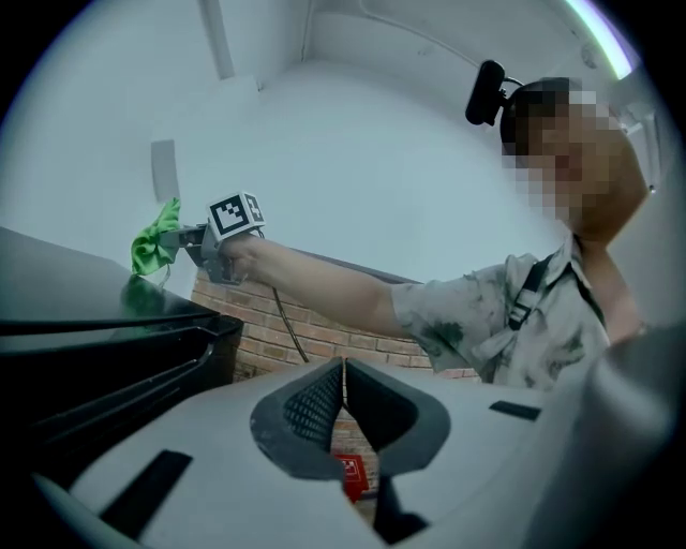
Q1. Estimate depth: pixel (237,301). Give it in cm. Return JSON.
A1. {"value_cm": 58.9}

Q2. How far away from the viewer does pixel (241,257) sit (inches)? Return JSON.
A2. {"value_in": 10.3}

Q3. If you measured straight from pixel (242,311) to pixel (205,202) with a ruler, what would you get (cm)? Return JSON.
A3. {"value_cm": 45.0}

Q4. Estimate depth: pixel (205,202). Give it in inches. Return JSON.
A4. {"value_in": 18.3}

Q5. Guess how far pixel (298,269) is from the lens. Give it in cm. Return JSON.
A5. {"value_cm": 26.5}

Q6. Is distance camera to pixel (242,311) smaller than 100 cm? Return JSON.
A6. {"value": true}

